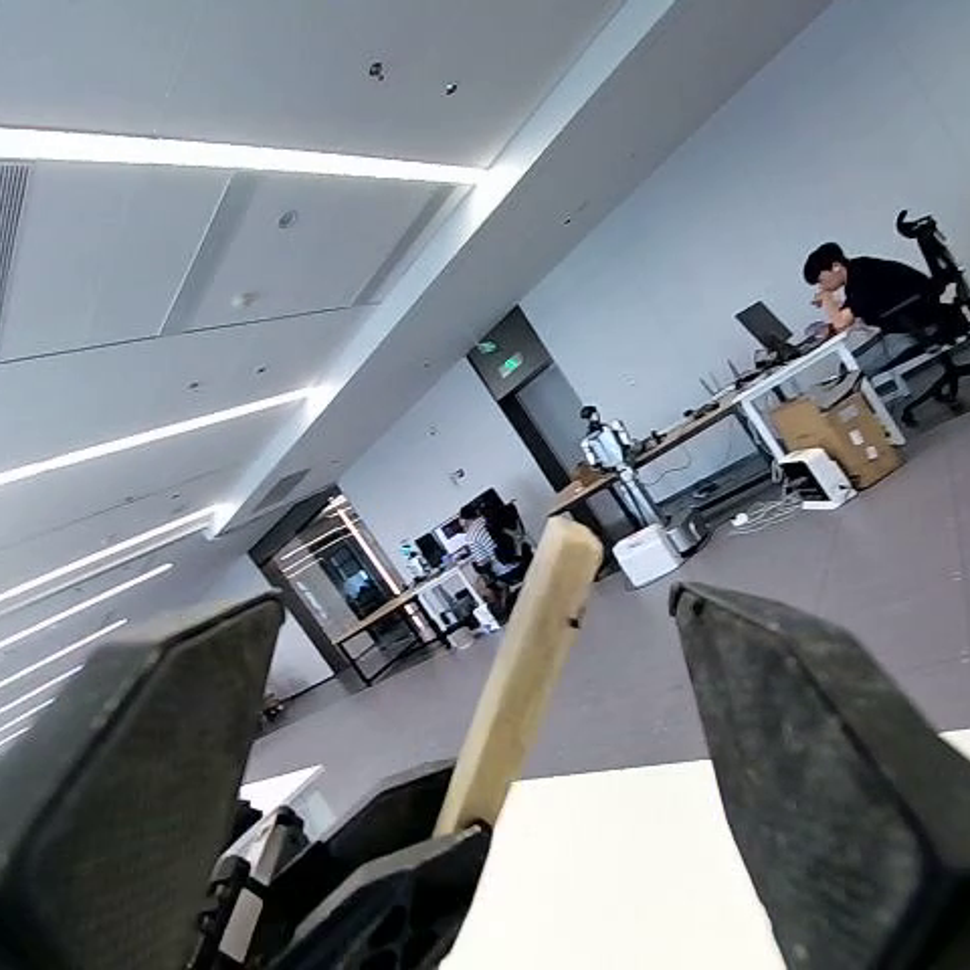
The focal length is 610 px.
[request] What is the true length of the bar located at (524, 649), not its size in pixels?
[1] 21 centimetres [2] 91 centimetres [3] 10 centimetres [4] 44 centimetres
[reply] 3
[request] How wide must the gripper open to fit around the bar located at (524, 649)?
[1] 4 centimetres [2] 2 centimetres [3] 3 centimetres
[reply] 2
